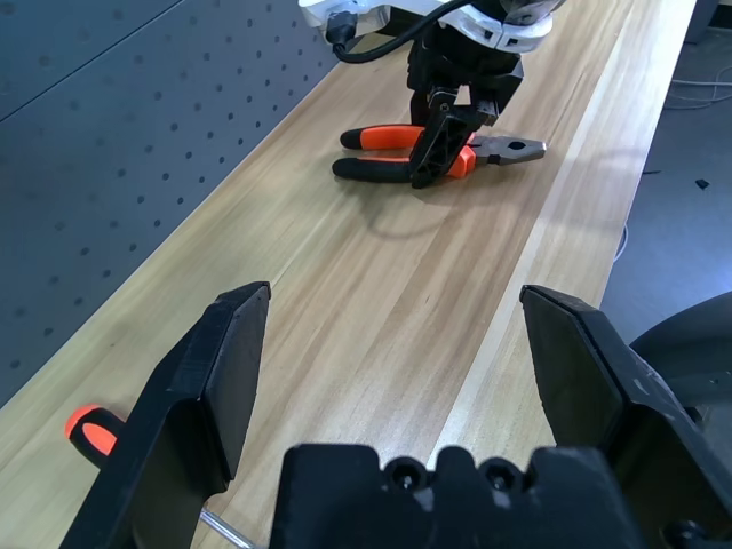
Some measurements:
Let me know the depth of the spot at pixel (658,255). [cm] 94.7 cm
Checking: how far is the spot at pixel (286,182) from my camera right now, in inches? 13.9 in
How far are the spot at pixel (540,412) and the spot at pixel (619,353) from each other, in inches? 6.1 in
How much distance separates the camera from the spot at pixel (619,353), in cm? 8.9 cm
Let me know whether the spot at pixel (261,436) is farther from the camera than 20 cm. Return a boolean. true
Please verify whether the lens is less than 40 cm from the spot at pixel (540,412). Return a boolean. true
